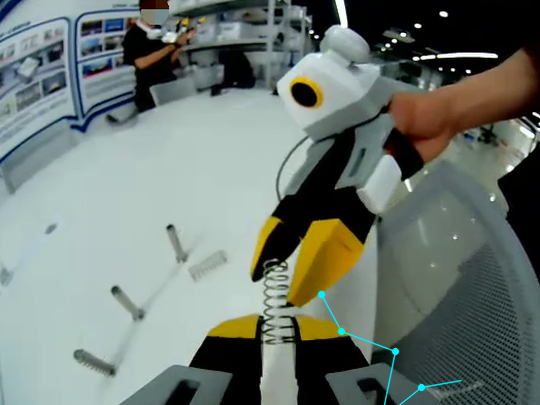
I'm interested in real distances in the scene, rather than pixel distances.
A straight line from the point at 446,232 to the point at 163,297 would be 14 inches long.
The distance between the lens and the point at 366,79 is 5 inches.
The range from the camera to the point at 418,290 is 9 inches.
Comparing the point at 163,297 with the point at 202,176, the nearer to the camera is the point at 163,297.
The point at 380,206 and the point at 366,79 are 3 inches apart.
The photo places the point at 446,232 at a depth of 8 inches.
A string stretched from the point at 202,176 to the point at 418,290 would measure 17 inches.
